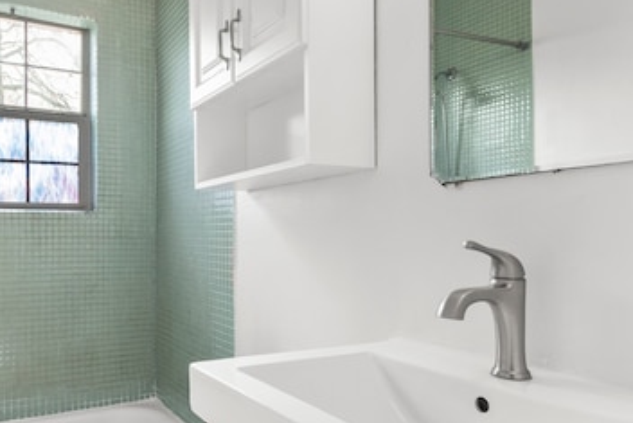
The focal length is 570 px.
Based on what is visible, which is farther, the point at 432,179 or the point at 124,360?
the point at 124,360

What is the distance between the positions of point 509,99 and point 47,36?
2093mm

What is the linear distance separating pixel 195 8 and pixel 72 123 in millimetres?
1023

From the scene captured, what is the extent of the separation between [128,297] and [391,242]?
1608 millimetres

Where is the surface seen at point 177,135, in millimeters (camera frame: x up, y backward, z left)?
(324, -2364, 602)

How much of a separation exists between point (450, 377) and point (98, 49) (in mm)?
2108

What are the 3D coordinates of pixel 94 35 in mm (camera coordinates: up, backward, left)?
(799, -2425, 1007)

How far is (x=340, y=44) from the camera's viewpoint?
130 cm

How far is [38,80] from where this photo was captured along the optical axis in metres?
2.35

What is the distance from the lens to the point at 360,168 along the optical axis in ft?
4.40

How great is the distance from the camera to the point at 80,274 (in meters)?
2.37

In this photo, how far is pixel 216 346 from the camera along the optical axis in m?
2.07

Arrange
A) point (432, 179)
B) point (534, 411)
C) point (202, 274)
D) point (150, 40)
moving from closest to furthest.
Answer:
point (534, 411)
point (432, 179)
point (202, 274)
point (150, 40)

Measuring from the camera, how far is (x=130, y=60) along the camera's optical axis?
8.24 feet

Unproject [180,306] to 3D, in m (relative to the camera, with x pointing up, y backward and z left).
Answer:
(-0.40, -2.35, 0.58)

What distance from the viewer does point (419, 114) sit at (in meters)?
1.24

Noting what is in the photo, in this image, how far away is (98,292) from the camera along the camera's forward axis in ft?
7.93

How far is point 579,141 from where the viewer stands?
960 millimetres

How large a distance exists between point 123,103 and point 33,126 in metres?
0.41

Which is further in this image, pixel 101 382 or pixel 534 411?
pixel 101 382

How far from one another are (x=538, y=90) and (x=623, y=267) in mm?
317

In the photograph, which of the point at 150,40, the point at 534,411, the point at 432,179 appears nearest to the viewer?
the point at 534,411

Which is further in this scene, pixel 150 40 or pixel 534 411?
pixel 150 40
